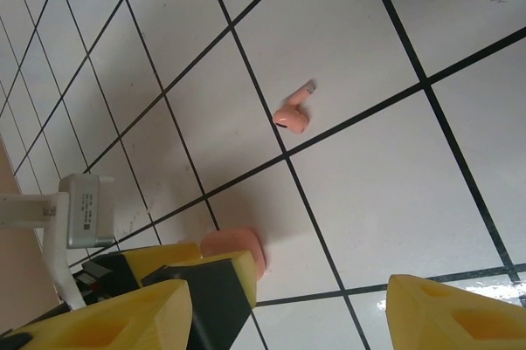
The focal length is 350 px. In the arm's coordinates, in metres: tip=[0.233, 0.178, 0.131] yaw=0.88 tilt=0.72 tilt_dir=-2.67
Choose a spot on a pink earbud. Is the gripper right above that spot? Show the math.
Pink earbud: at (290, 117)
Going straight down, the gripper lands at: (426, 196)
Gap right in the picture ≈ -0.080 m
Gap up in the picture ≈ 0.042 m
Picture right, in the arm's axes = (cos(yaw), sin(yaw)) = (cos(0.88), sin(0.88)) = (0.637, 0.771)
Picture up, in the arm's axes = (-sin(yaw), cos(yaw)) = (-0.771, 0.637)
Move = gap right * picture right + gap up * picture up = -0.080 * (0.637, 0.771) + 0.042 * (-0.771, 0.637) = (-0.083, -0.035) m
Target = tip + move = (0.233, 0.178) + (-0.083, -0.035) = (0.150, 0.143) m
Distance to move = sqrt((-0.083)^2 + (-0.035)^2) = 0.090 m
Lined up (within 0.02 m)? 0.090 >= 0.02, so no
